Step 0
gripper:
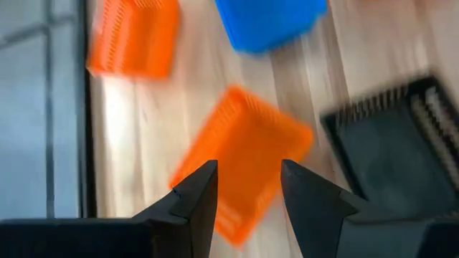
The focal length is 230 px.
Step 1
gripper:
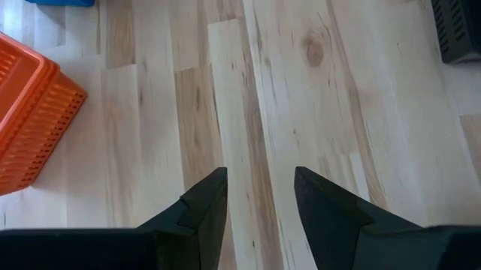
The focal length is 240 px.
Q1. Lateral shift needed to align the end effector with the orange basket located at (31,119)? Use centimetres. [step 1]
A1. For the orange basket located at (31,119): 21.3 cm to the left.

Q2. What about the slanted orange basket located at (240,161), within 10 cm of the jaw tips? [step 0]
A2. nope

